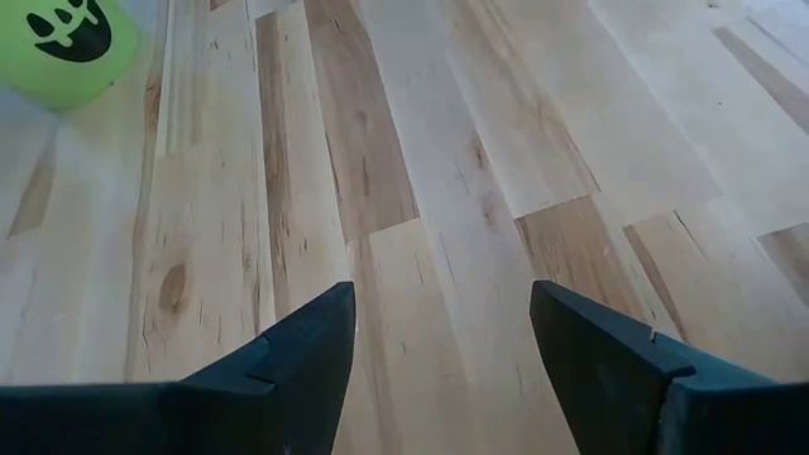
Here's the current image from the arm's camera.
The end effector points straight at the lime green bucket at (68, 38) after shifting 10.7 in to the left and 3.3 in up.
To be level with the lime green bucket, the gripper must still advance 9.5 in.
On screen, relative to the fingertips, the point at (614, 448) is lower.
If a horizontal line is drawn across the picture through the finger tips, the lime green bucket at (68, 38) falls above it.
